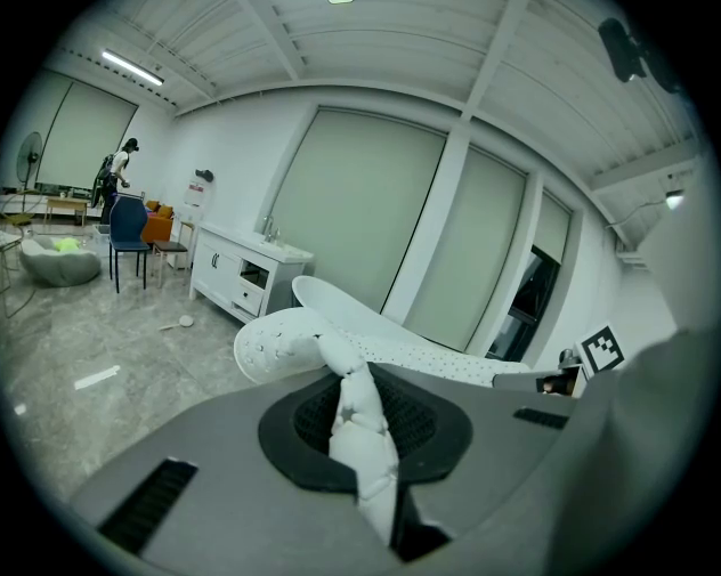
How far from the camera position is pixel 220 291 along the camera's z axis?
1229 mm

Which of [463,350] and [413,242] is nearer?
[413,242]

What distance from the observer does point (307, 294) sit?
121.7 centimetres

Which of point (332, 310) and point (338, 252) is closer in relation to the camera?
point (332, 310)

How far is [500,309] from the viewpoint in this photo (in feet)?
4.41

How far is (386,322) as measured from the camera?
1.43 metres

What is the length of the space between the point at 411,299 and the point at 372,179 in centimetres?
120.6

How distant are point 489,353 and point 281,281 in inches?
93.70

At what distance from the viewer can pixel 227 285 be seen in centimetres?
120.8

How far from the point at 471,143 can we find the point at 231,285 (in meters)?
2.67

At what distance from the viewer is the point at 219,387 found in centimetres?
76.7

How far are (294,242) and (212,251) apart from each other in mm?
786

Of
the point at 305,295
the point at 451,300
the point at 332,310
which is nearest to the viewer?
the point at 305,295

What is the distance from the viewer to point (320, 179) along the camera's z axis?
1563 millimetres

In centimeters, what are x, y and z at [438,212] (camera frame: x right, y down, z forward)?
(69.5, -66.8, 137.4)

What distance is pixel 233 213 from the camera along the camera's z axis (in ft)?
5.30

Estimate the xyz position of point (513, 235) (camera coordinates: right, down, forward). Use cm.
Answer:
(157.8, -53.2, 137.8)
